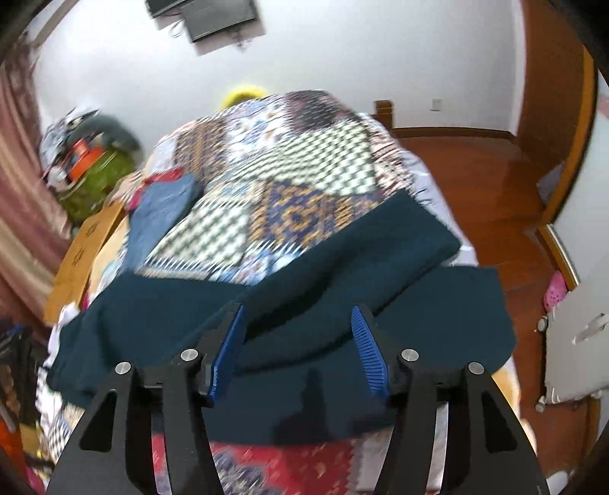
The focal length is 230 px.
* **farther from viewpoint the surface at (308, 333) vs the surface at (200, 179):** the surface at (200, 179)
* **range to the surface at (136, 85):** 98.1 cm
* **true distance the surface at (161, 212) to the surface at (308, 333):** 46.5 cm
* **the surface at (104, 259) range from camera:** 48.5 cm
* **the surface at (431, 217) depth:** 32.6 cm
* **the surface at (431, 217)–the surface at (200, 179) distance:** 58.1 cm
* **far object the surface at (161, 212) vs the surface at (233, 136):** the surface at (233, 136)
